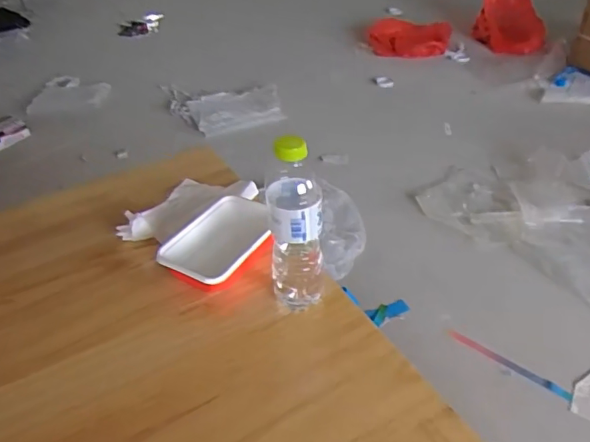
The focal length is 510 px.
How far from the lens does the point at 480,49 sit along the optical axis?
2365 mm

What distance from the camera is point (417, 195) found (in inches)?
63.79

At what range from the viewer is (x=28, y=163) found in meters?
1.958

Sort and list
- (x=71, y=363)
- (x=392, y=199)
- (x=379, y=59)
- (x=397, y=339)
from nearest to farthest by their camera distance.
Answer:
(x=71, y=363), (x=397, y=339), (x=392, y=199), (x=379, y=59)

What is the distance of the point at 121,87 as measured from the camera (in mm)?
2321

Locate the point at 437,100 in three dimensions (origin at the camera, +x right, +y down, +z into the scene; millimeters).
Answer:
(572, -483, 2037)

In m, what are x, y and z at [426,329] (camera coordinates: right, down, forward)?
(0.311, 0.256, 1.200)

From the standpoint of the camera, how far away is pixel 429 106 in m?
2.028

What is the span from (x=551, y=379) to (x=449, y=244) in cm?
45.8

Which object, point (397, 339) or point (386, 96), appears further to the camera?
point (386, 96)

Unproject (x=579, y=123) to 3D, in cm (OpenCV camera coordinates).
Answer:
(106.6, -36.6, 190.3)

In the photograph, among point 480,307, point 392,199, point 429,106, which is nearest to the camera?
point 480,307

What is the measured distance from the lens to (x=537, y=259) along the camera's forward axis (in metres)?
1.332

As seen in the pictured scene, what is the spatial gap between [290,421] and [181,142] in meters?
1.601

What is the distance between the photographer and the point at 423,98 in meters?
2.089

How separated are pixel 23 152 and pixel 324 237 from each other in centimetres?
132.3

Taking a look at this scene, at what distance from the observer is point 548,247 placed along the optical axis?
4.443 ft

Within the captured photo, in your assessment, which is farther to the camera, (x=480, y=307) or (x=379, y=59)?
(x=379, y=59)

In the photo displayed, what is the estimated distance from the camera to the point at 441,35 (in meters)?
2.433

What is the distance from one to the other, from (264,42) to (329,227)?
169.3 centimetres

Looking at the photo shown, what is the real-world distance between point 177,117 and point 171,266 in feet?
5.006

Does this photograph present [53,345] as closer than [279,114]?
Yes

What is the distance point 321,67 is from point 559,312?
5.489 ft
